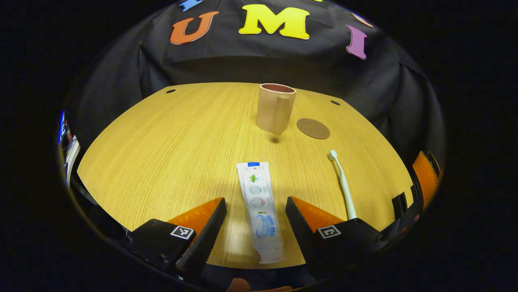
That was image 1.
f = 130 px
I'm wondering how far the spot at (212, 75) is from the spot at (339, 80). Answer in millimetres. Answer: 734
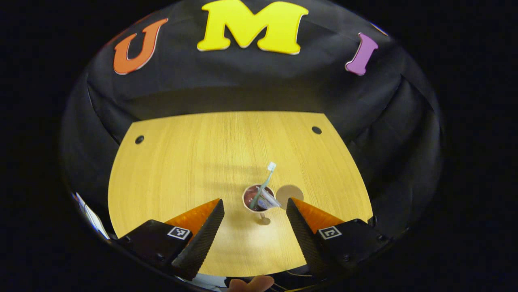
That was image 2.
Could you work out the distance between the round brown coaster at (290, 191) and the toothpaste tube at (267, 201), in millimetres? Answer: 186
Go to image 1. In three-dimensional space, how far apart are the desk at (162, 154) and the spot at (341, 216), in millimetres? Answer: 327
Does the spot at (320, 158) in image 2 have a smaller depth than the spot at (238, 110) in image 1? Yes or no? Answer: No
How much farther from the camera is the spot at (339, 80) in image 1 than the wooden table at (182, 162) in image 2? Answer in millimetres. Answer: 143
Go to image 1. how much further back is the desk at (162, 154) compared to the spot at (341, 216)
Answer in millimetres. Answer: 57
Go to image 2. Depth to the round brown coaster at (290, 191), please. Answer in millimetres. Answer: 391
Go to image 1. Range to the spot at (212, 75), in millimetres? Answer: 584
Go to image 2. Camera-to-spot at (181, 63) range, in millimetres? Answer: 298
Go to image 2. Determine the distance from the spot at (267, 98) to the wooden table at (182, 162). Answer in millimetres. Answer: 449
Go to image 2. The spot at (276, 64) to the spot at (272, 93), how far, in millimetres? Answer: 148
